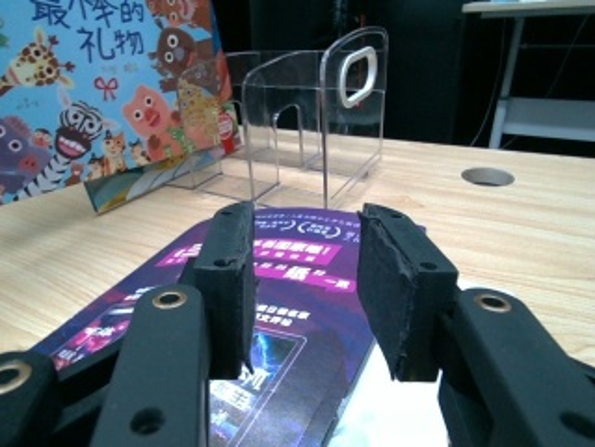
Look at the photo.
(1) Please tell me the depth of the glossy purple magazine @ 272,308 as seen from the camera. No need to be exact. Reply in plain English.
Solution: The camera is separated from the glossy purple magazine @ 272,308 by 20 centimeters.
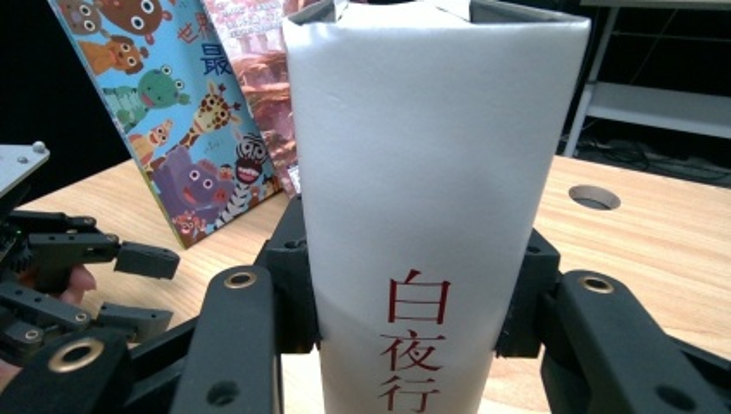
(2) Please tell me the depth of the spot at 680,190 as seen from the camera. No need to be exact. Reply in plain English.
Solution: The camera is separated from the spot at 680,190 by 41 centimeters.
